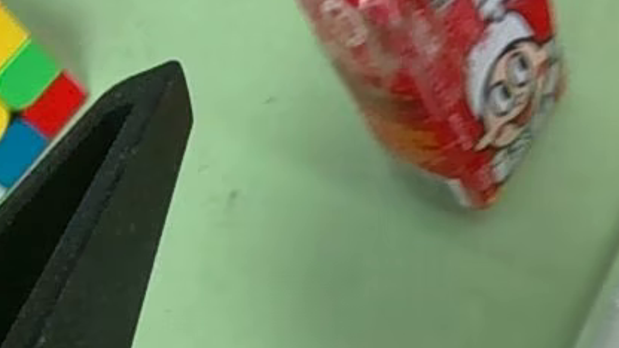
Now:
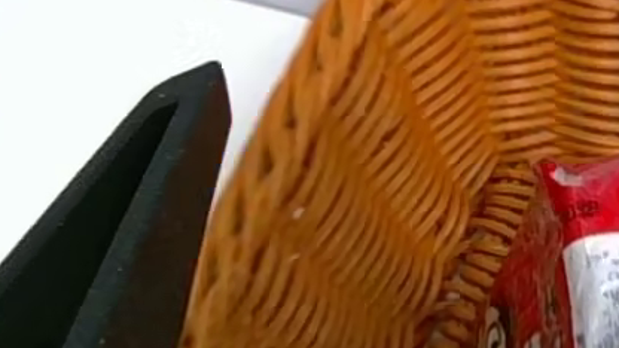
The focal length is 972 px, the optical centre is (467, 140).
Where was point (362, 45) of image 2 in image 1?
out of view
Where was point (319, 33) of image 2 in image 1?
out of view
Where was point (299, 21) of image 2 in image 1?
out of view
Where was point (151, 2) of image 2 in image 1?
out of view
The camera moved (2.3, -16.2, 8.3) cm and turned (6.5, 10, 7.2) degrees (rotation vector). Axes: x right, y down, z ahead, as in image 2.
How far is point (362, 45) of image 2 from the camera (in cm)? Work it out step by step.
Same point in image 1: out of view, so can't triangulate
Depth ≈ 22.7 cm
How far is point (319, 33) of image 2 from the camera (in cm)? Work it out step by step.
Same point in image 1: out of view, so can't triangulate
Depth ≈ 22.3 cm
